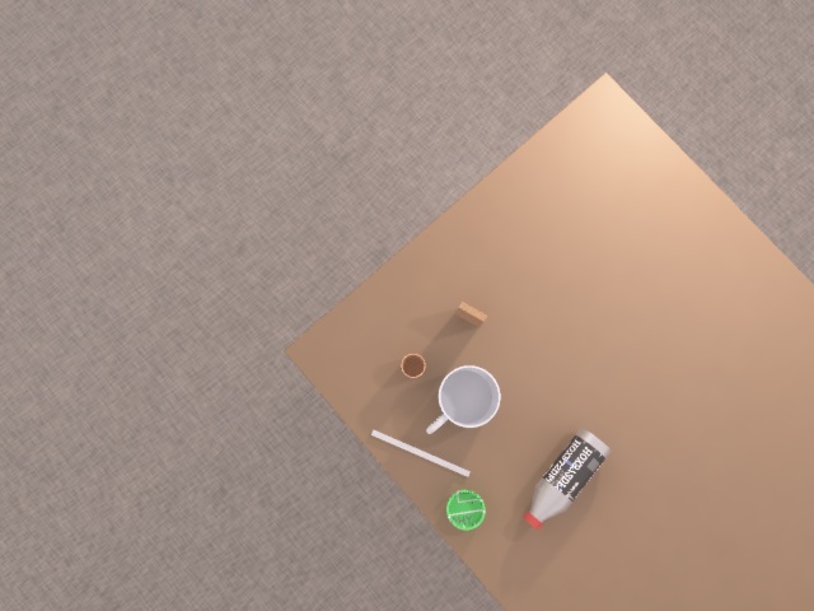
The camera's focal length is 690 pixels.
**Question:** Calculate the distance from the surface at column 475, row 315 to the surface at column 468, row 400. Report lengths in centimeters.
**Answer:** 15.4

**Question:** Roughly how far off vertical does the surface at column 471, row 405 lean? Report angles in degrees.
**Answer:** 90

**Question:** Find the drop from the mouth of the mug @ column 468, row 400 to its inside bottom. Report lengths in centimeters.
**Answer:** 7.3

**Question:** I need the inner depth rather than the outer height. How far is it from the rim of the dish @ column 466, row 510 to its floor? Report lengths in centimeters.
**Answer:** 1.9

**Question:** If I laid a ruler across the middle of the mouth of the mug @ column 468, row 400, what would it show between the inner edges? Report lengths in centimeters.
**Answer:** 8.9

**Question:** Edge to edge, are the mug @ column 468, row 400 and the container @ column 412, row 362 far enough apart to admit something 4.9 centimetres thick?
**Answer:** no

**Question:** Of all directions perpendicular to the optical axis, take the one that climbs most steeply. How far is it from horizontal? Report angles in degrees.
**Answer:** 8

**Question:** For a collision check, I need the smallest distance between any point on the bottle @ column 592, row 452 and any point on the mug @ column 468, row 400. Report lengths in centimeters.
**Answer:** 12.4

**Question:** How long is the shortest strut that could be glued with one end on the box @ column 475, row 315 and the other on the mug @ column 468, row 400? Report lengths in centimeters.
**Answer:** 6.9

